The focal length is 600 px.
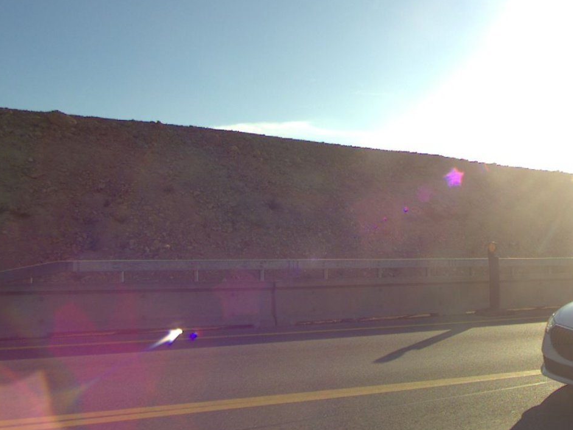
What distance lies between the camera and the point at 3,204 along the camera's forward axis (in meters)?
14.9

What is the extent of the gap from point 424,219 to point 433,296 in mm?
8502

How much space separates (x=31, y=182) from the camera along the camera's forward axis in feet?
52.3

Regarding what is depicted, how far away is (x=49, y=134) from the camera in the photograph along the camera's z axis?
1827cm

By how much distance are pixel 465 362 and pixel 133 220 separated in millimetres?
10815

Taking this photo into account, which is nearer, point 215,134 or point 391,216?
point 391,216

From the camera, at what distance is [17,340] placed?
28.7 feet

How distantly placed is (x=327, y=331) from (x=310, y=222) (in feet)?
27.6

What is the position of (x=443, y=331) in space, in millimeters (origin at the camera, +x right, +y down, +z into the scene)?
(2582, 1830, 9580)

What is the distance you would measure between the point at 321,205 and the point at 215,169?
11.4 feet

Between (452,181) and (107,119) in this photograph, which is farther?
(452,181)

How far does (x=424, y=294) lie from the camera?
12190 millimetres

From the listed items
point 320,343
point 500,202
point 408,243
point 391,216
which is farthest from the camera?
point 500,202

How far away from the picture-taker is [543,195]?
86.8 feet

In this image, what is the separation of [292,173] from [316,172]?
118cm

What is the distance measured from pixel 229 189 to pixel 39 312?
942 cm

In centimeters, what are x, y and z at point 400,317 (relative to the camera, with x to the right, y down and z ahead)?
(221, 189, 1133)

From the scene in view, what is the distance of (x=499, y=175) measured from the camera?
87.8 ft

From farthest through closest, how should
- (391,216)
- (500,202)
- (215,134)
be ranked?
(500,202) → (215,134) → (391,216)

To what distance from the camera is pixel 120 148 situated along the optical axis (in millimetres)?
18513

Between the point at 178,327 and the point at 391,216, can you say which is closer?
the point at 178,327

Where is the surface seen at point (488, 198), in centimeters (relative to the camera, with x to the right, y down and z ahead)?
(833, -66, 2411)

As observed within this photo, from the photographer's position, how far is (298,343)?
8384 mm
